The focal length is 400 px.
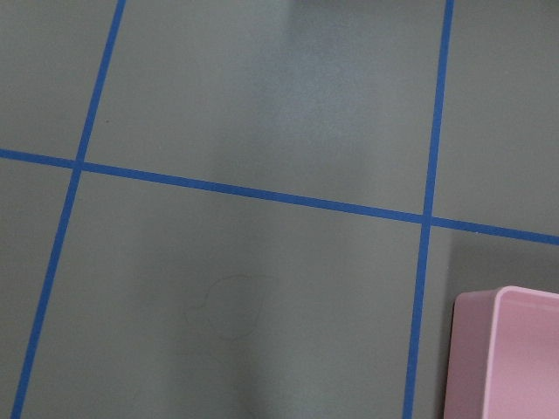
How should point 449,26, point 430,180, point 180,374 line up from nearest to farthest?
point 180,374 → point 430,180 → point 449,26

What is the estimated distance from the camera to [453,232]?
449 millimetres

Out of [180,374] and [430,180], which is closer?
[180,374]

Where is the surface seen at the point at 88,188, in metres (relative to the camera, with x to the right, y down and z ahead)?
(-0.218, -0.023, 0.459)

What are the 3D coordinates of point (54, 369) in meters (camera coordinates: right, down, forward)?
(-0.240, 0.172, 0.428)

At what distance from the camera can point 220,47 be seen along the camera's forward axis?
0.486 m

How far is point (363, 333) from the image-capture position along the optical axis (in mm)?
433

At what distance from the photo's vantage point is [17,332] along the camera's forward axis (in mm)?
434

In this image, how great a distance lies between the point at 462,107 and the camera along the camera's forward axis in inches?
18.60

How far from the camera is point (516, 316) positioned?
1.411 feet

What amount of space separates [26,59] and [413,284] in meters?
0.523

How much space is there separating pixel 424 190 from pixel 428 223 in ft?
0.124

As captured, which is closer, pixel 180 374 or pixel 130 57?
pixel 180 374

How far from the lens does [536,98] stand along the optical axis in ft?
1.555

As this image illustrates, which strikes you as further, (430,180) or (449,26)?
(449,26)

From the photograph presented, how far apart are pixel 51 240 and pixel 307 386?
1.055 feet

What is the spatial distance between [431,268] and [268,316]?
18.5cm

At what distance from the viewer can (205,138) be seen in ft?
1.535

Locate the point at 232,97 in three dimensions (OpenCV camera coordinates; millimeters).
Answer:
(-56, -131, 476)

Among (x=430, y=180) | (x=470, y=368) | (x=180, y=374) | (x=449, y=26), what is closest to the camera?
(x=470, y=368)

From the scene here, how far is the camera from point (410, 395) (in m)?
0.422

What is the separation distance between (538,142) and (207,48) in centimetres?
40.3

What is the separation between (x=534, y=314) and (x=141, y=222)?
43.8 cm
